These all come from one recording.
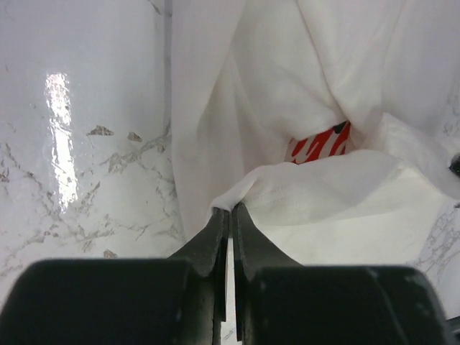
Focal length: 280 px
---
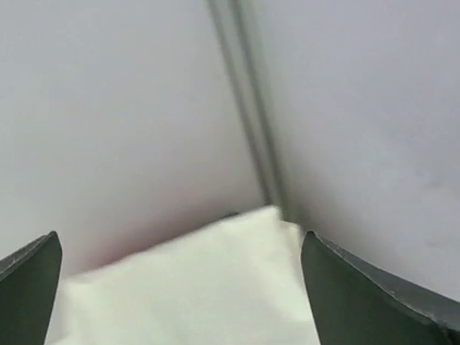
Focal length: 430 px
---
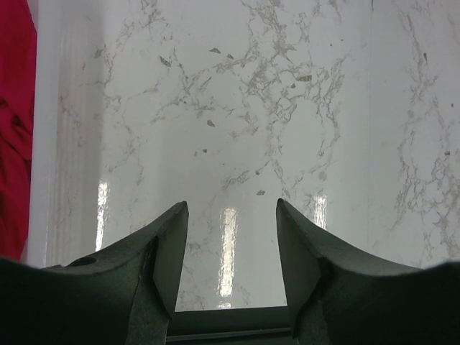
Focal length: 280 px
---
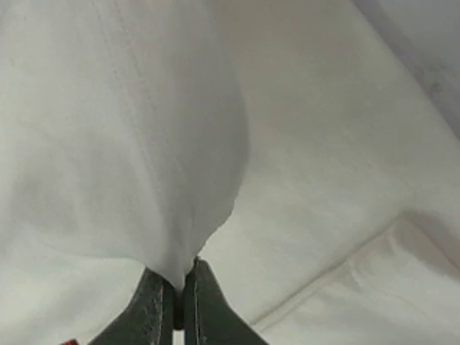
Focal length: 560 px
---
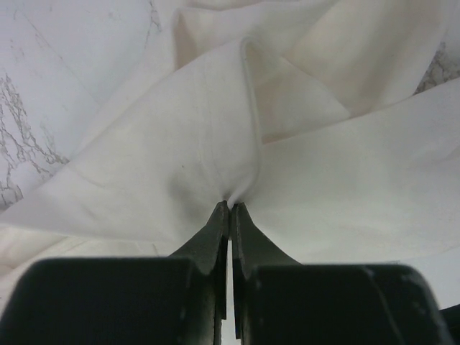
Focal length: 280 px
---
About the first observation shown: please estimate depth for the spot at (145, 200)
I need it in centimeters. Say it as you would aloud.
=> twenty centimetres
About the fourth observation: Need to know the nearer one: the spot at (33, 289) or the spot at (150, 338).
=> the spot at (150, 338)
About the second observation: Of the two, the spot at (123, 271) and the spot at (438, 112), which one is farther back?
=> the spot at (123, 271)
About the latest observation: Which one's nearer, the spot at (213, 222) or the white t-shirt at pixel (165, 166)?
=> the spot at (213, 222)
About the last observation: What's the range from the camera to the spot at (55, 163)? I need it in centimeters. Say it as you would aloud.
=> twenty-three centimetres
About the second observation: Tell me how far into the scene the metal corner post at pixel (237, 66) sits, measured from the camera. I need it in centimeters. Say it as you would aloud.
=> forty-one centimetres
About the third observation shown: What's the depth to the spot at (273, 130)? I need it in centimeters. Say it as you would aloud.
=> thirty-six centimetres
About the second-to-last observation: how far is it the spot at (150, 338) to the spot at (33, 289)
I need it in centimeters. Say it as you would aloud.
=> eighteen centimetres
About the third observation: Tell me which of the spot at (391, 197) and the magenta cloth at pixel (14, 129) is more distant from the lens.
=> the spot at (391, 197)
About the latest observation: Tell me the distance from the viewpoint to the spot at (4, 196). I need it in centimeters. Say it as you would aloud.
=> twenty-six centimetres
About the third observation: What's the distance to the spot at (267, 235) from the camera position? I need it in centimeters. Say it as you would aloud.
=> thirty-five centimetres
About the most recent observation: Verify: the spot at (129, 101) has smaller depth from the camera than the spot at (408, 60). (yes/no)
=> no
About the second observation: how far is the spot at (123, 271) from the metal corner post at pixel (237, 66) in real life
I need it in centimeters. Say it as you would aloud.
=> twenty-four centimetres
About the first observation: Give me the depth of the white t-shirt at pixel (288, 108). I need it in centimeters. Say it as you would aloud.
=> twenty centimetres
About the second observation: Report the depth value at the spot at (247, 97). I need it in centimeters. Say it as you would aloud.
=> forty-four centimetres
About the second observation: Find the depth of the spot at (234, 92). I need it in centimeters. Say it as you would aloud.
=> forty-four centimetres
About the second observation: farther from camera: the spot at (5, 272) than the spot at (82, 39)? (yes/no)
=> no
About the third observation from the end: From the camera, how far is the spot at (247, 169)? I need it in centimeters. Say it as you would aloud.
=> thirty-five centimetres
